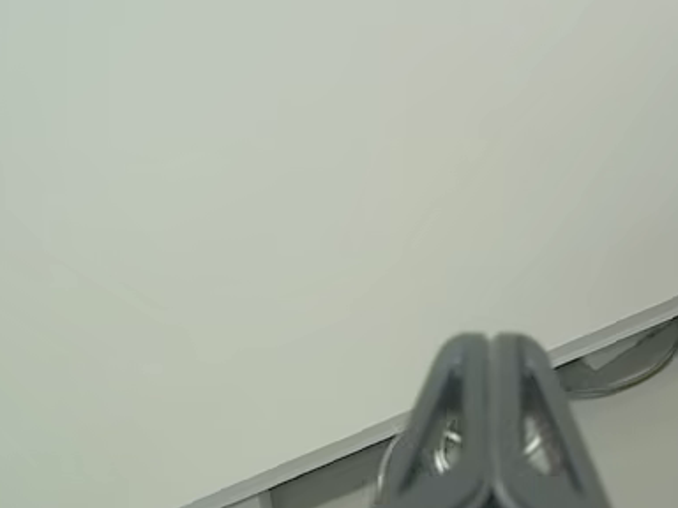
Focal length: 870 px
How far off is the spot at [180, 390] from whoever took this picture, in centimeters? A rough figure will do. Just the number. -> 83
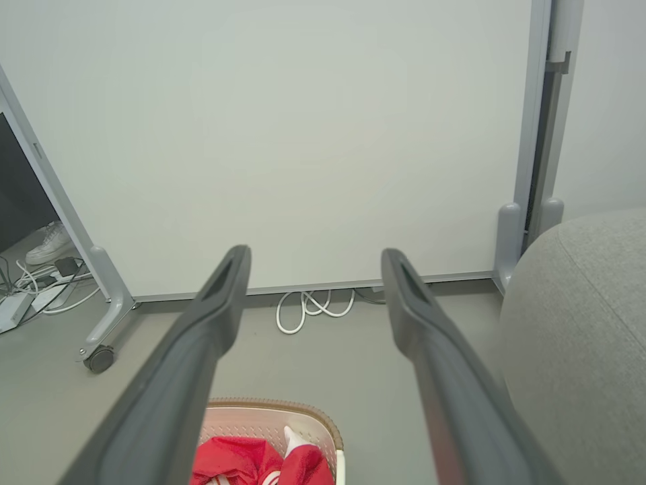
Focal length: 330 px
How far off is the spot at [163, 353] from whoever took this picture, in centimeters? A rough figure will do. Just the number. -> 7
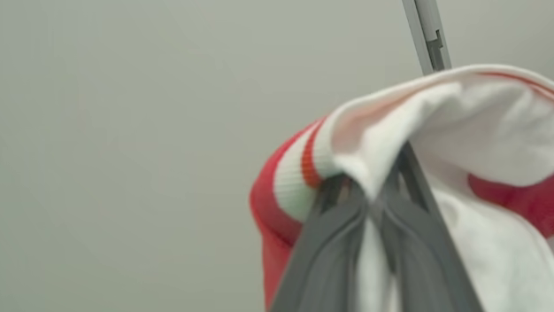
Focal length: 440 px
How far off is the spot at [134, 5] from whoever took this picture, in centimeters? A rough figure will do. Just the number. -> 55
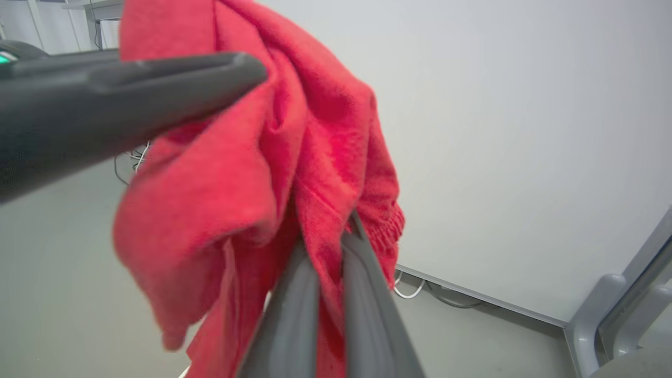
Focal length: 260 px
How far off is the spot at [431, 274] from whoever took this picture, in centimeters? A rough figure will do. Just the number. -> 66
